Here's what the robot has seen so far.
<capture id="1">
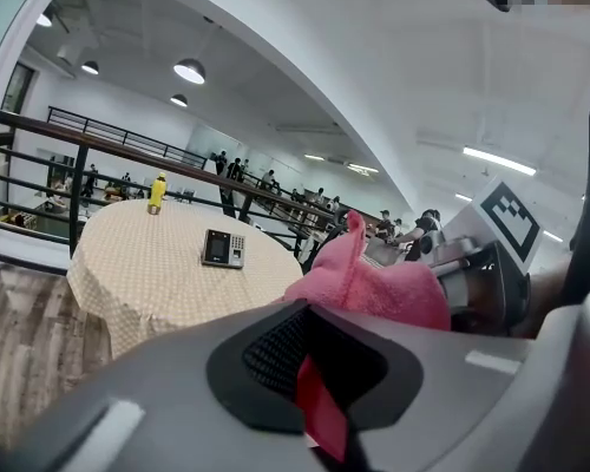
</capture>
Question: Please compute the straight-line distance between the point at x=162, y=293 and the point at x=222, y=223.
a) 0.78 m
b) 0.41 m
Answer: a) 0.78 m

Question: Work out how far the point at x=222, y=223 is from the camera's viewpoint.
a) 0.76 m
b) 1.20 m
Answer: b) 1.20 m

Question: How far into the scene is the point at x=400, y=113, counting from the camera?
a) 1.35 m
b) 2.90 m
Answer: b) 2.90 m

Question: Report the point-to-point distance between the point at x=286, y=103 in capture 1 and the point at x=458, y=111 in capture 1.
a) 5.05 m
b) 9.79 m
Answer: a) 5.05 m

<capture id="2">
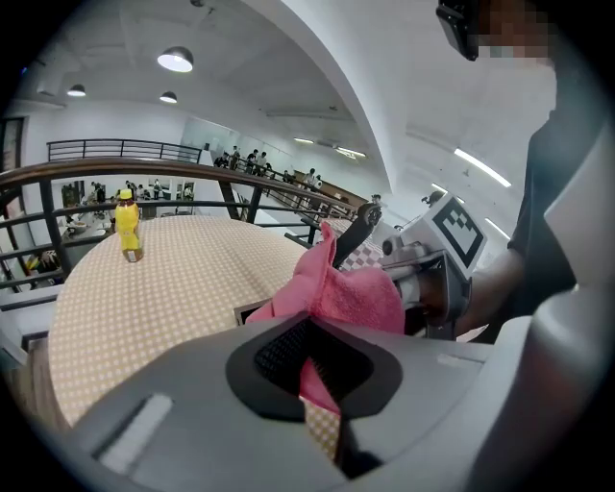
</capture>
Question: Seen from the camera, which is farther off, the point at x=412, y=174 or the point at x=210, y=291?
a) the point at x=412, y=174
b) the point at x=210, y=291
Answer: a) the point at x=412, y=174

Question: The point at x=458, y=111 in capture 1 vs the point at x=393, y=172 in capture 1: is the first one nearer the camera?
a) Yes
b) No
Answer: a) Yes

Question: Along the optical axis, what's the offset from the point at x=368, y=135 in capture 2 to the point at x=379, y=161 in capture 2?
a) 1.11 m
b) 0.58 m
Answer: a) 1.11 m

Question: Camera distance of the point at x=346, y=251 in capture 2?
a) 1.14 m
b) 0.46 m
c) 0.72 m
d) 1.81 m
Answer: a) 1.14 m

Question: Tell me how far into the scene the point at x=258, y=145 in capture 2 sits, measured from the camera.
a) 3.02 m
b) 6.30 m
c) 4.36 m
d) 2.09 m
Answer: b) 6.30 m

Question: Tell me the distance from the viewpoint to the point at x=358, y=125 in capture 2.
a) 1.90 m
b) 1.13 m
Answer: a) 1.90 m

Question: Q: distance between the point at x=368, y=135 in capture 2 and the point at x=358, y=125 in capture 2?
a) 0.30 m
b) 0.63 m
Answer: a) 0.30 m

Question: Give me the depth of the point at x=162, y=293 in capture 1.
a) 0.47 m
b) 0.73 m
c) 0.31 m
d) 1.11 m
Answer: a) 0.47 m

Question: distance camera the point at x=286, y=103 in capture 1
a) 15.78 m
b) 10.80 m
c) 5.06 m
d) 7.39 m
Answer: c) 5.06 m

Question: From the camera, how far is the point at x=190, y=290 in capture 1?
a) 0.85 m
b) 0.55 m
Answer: b) 0.55 m

